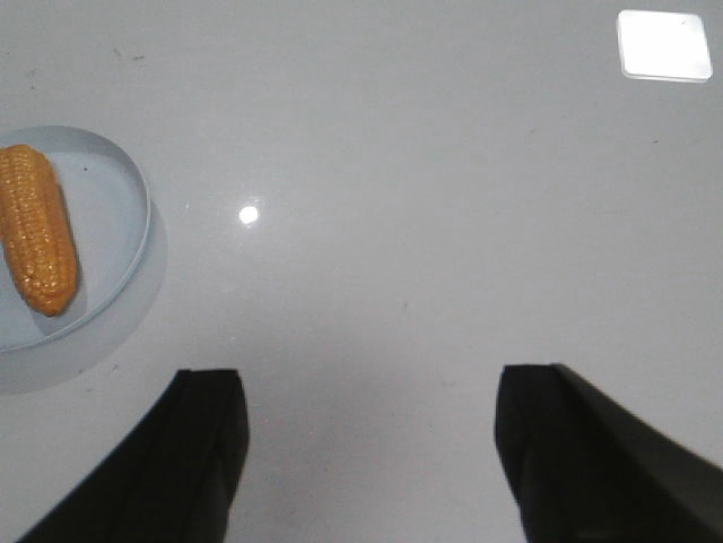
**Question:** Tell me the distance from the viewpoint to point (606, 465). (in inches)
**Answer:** Close to 3.2 in.

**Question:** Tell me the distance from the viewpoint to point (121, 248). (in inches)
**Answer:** Close to 16.4 in.

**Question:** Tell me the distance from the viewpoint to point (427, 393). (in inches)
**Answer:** Close to 14.6 in.

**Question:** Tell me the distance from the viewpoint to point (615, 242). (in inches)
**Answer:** Close to 16.6 in.

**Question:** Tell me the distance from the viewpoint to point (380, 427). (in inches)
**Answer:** Close to 14.2 in.

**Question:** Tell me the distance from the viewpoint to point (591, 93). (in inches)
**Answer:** Close to 19.1 in.

